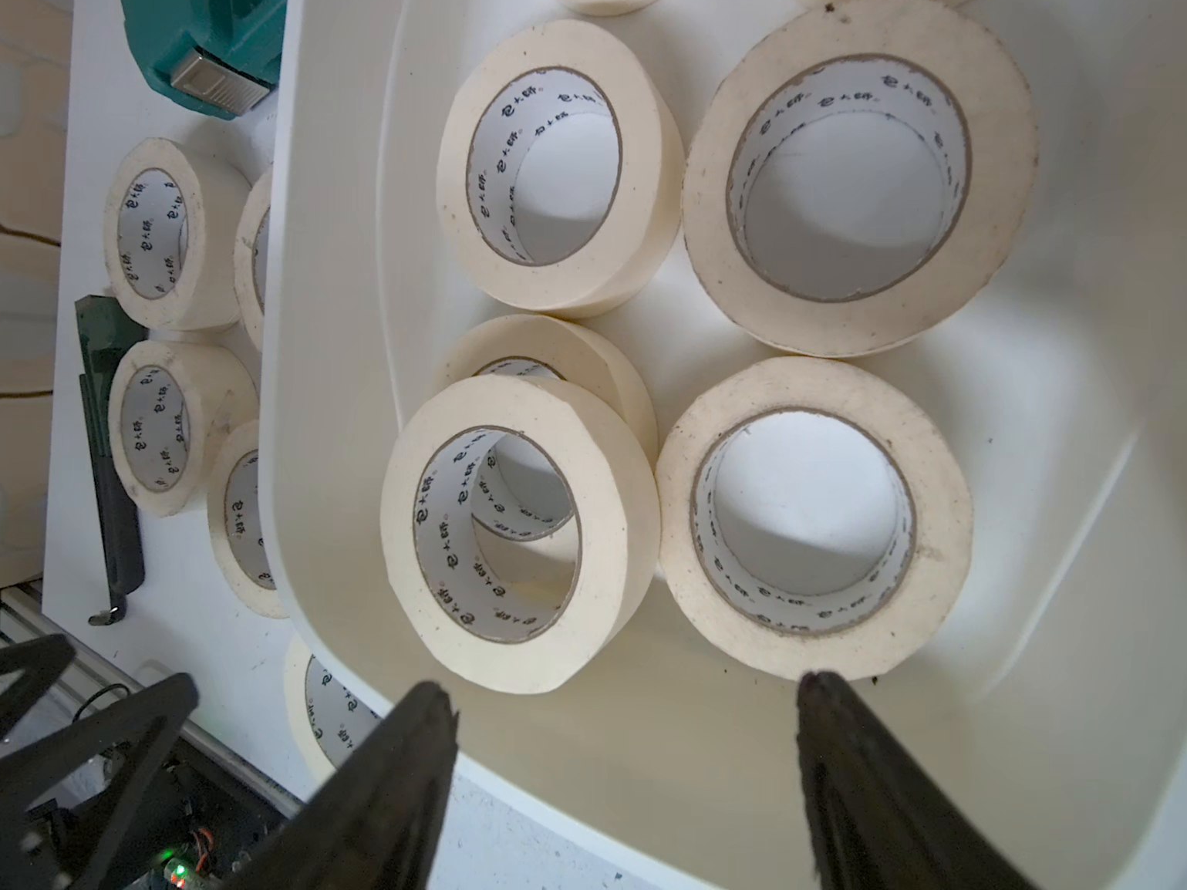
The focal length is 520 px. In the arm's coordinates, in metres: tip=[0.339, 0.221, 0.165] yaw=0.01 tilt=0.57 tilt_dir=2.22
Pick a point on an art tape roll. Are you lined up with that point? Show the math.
Art tape roll: pixel (890, 55)
Going straight down, the gripper lands at: (731, 537)
Gap right in the picture ≈ 0.056 m
Gap up in the picture ≈ 0.165 m
Picture right, in the arm's axes = (cos(yaw), sin(yaw)) = (cos(0.01), sin(0.01)) = (1.000, 0.010)
Picture up, in the arm's axes = (-sin(yaw), cos(yaw)) = (-0.010, 1.000)
Move = gap right × picture right + gap up × picture up = 0.056 × (1.000, 0.010) + 0.165 × (-0.010, 1.000) = (0.054, 0.166) m
Target = tip + move = (0.339, 0.221) + (0.054, 0.166) = (0.393, 0.387) m
Length of the move = √(0.054² + 0.166²) = 0.175 m
Lined up (within 0.02 m)? 0.175 ≥ 0.02, so no
